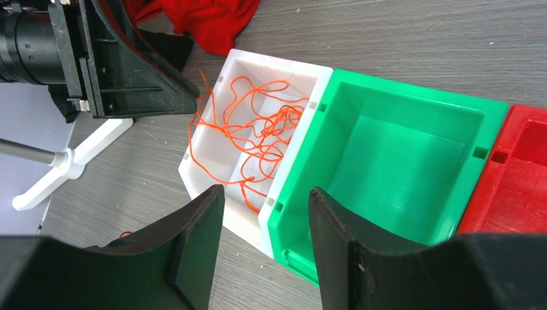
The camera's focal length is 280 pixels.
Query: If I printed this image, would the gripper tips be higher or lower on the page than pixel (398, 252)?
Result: higher
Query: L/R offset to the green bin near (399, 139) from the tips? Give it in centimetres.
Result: right: 12.8 centimetres
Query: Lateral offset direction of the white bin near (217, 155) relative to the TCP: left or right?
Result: left
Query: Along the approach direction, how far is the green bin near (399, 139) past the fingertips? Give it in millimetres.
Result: 103 millimetres
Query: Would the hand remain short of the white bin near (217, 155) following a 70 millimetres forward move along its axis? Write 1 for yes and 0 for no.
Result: 1
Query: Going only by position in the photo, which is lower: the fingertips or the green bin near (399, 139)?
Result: the fingertips
